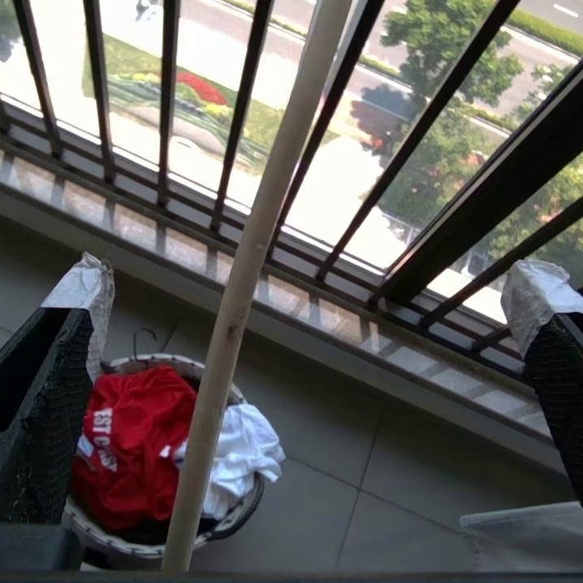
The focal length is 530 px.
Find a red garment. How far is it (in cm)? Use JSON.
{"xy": [142, 402], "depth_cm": 93.0}
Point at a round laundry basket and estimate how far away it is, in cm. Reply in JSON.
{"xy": [95, 539], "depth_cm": 87.3}
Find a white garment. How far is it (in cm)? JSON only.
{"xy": [250, 452], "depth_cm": 92.9}
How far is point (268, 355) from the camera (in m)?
1.35
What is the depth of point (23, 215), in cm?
125.5
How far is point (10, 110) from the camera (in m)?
1.12
